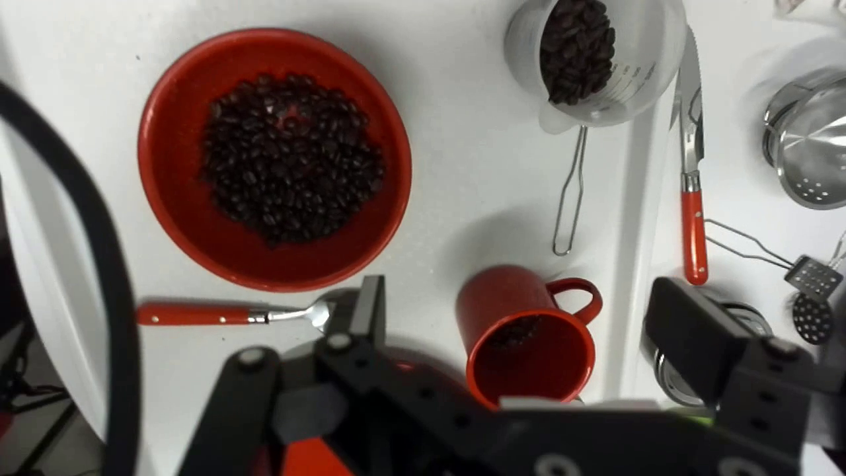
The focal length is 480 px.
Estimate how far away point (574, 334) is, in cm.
35.3
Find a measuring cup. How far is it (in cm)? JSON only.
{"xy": [632, 73], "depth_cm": 34.7}
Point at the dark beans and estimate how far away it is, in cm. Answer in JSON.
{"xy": [293, 168], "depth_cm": 34.6}
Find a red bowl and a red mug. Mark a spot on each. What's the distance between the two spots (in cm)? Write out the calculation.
Red bowl: pixel (171, 171), depth ≈ 31.4 cm
Red mug: pixel (496, 304), depth ≈ 35.1 cm
Gap across the image ≈ 23.4 cm
Depth gap = 35.1 - 31.4 = 3.7 cm
Straight-line distance = √(gap across the image² + depth gap²) = √(23.4² + 3.7²) = 23.7 cm
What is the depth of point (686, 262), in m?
0.402
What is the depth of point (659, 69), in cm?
32.7
